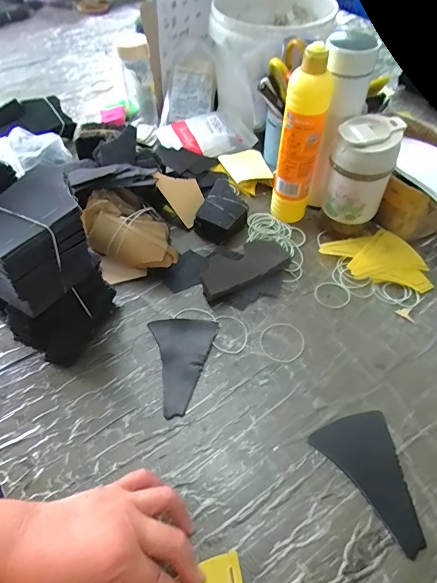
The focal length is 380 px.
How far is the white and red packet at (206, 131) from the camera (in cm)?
69.7
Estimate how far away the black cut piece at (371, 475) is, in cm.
37.1
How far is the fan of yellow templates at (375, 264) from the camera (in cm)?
53.2
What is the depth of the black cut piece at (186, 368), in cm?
44.1
